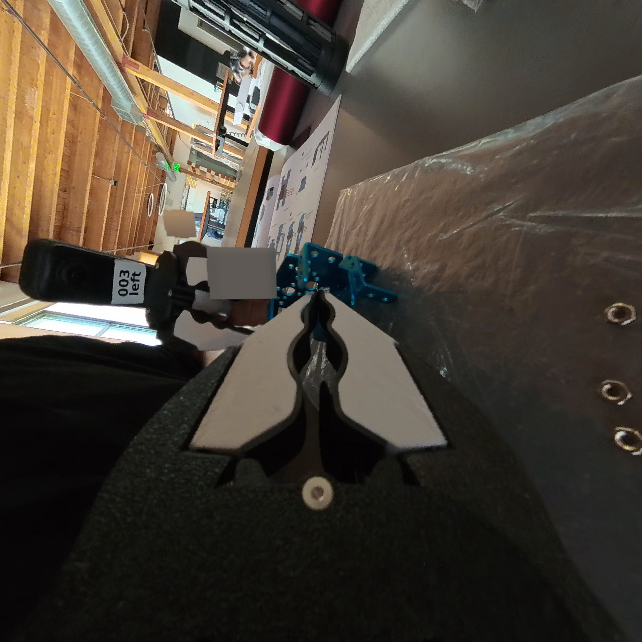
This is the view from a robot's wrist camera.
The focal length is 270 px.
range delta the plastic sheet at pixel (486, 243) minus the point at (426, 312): -2.1 centimetres.
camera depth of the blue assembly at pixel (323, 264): 14.9 centimetres.
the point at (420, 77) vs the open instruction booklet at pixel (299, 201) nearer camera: The point at (420, 77).
